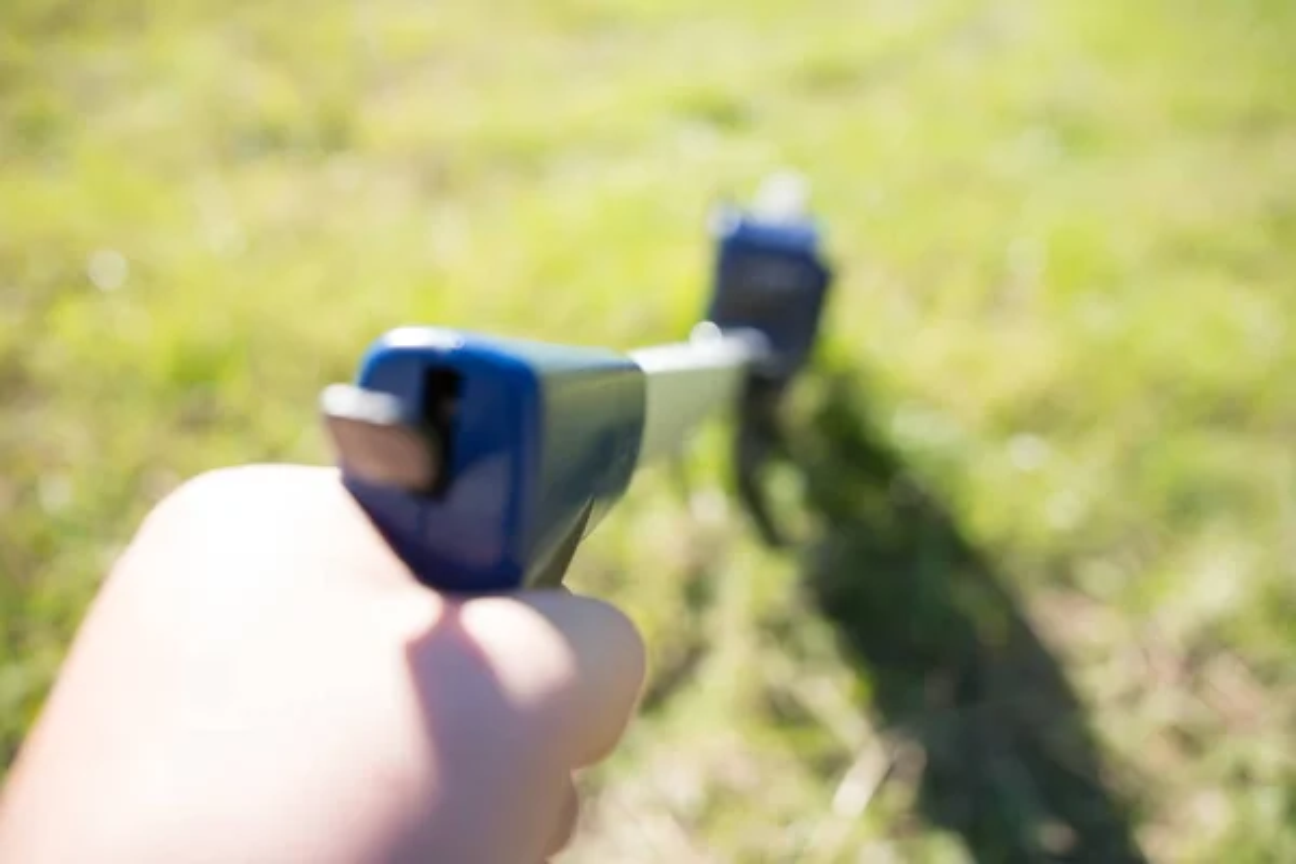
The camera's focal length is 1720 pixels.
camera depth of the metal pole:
23.6in
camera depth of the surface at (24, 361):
30.5in
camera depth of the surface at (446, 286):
32.8in
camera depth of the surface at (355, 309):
31.9in
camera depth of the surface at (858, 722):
25.0in
